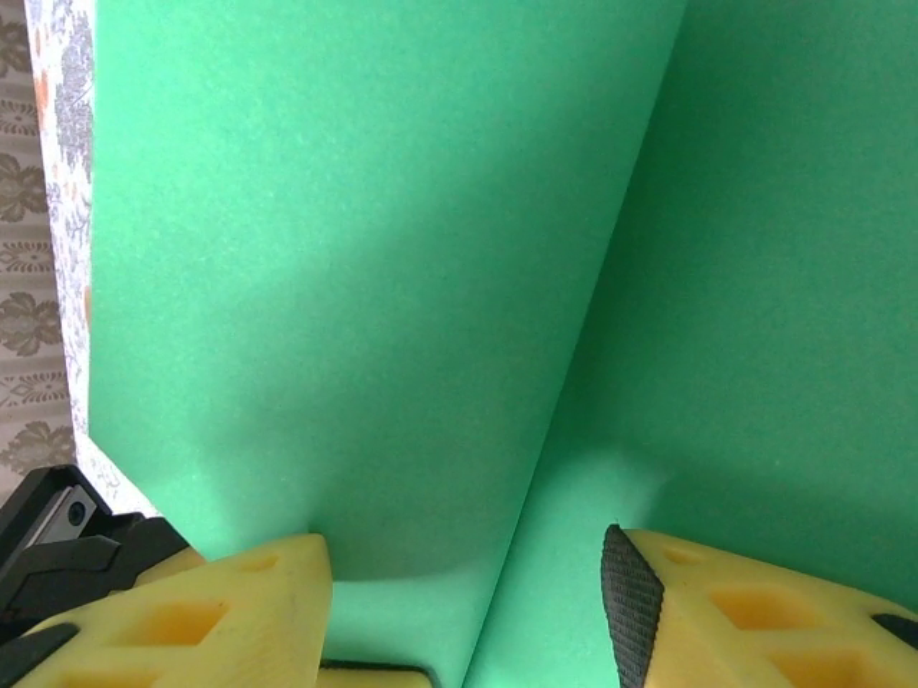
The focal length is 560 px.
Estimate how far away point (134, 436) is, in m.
0.084
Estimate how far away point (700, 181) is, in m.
0.084
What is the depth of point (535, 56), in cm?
6.4
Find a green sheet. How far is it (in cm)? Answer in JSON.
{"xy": [359, 199], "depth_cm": 7.1}
